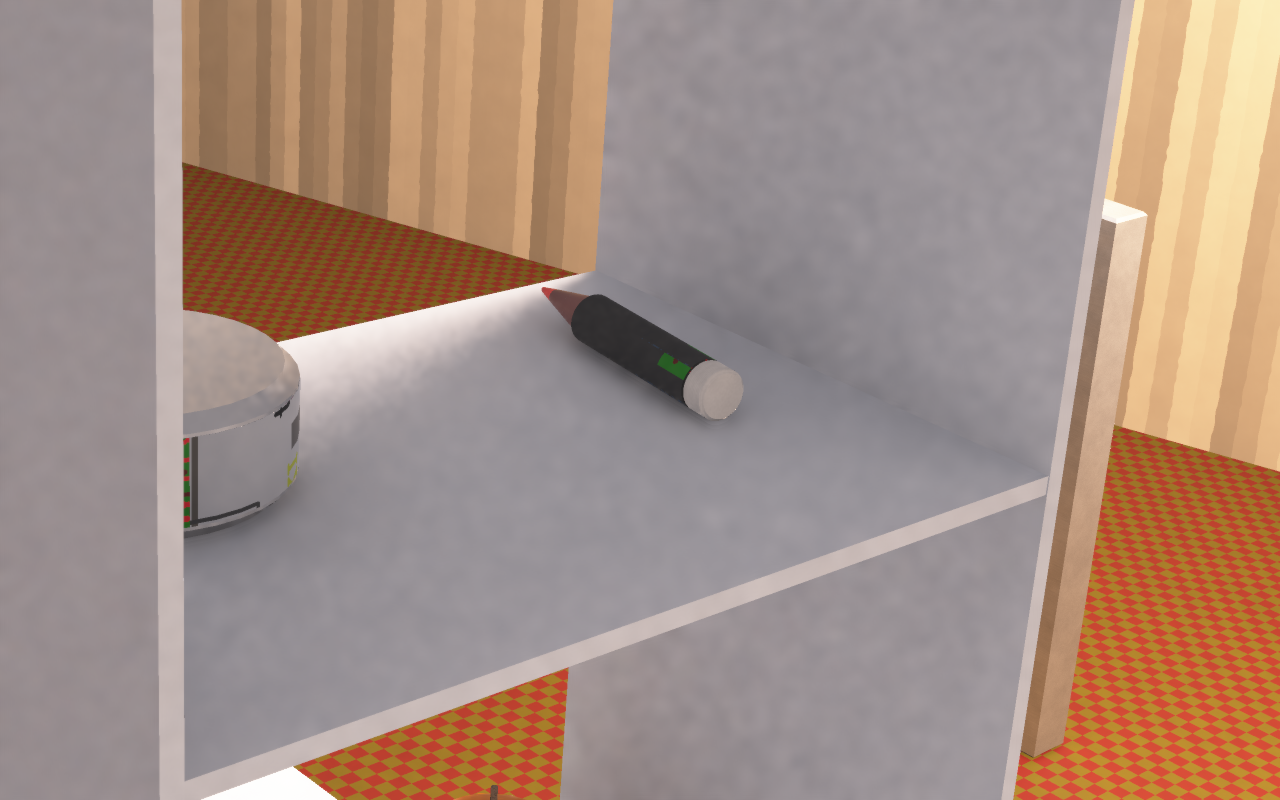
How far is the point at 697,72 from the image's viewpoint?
2.510ft

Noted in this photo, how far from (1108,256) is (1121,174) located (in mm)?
1205

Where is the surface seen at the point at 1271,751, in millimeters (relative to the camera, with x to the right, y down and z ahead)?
(814, 453, 3068)

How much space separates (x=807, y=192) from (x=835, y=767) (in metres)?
0.191

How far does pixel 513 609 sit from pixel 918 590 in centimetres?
19.0

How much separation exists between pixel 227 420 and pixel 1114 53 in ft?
0.836

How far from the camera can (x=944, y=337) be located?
2.323ft

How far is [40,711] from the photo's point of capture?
0.539m

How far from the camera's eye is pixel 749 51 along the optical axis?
2.444 ft

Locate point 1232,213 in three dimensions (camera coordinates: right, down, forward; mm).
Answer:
(953, -300, 3829)

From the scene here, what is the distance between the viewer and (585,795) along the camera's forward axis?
0.894 meters

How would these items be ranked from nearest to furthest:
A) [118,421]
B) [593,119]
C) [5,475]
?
[118,421] < [5,475] < [593,119]

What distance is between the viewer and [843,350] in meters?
0.741

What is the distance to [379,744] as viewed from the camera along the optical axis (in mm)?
2930

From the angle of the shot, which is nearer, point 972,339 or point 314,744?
point 314,744

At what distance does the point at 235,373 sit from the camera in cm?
62.6

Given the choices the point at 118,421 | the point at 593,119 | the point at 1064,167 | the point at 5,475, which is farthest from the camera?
the point at 593,119

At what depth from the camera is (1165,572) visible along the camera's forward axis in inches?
139.15

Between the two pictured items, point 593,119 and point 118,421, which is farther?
point 593,119

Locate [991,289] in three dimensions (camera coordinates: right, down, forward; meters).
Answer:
(0.102, -0.032, 0.690)

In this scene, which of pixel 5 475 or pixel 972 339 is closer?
pixel 5 475

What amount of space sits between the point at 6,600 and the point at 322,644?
0.074 m

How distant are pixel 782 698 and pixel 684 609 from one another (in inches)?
8.16
